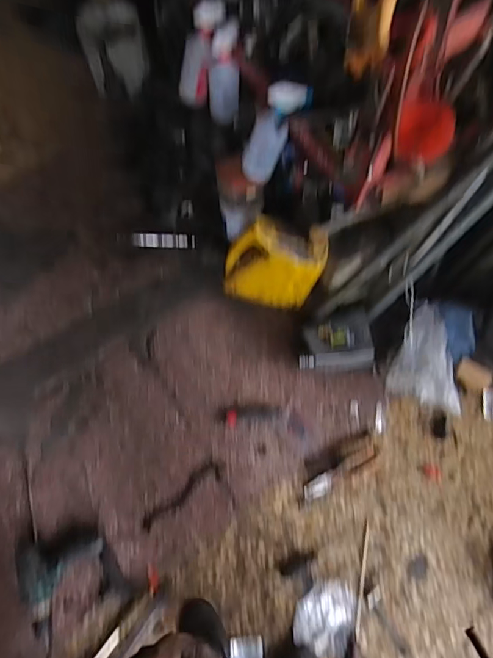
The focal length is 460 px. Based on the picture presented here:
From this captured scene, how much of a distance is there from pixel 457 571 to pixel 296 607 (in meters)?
0.40

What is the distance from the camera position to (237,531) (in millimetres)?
1116

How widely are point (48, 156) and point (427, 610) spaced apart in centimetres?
164.9

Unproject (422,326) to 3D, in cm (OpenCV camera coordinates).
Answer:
(45.0, -0.5, 117.2)

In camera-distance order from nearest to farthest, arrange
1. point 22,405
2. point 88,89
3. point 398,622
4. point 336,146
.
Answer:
point 336,146 < point 398,622 < point 22,405 < point 88,89

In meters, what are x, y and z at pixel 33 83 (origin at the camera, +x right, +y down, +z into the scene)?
(-0.696, -0.801, 1.498)

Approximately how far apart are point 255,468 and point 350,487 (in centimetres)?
24.1

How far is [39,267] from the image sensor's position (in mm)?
1322

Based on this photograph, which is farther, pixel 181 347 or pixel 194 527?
pixel 181 347

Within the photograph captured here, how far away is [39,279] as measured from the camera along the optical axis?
1307 millimetres

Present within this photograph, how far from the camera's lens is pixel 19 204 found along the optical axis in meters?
1.41

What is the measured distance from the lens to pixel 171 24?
1.19m

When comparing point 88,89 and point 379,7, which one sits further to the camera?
point 88,89

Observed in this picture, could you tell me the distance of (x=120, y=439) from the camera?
1.17m

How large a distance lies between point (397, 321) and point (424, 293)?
13.3 cm

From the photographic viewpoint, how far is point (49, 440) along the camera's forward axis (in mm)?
1171

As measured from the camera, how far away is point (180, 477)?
1.15 meters

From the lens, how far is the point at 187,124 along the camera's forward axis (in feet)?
4.38

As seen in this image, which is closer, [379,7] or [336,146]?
[379,7]

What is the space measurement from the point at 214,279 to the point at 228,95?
471 mm

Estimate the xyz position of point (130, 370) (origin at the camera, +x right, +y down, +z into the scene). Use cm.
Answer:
(-31.3, 11.2, 123.5)

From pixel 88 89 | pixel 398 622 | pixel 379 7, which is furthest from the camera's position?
pixel 88 89

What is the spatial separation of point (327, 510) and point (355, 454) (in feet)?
0.51
